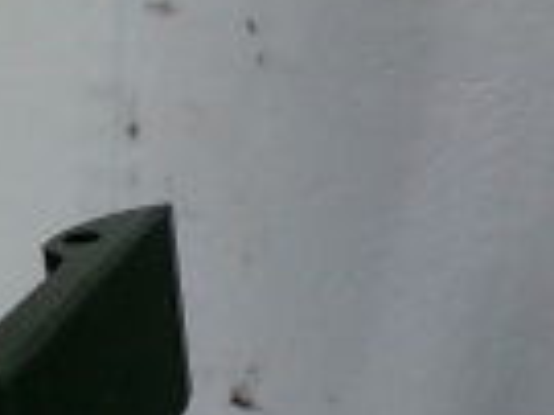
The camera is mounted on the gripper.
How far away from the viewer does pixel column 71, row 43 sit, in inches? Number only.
9.3
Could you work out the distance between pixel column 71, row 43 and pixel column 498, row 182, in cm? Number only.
11.2
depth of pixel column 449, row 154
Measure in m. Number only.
0.209
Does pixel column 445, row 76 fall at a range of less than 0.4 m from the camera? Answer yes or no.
yes
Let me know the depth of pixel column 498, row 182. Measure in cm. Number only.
20.7
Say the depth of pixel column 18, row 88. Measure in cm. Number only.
24.4
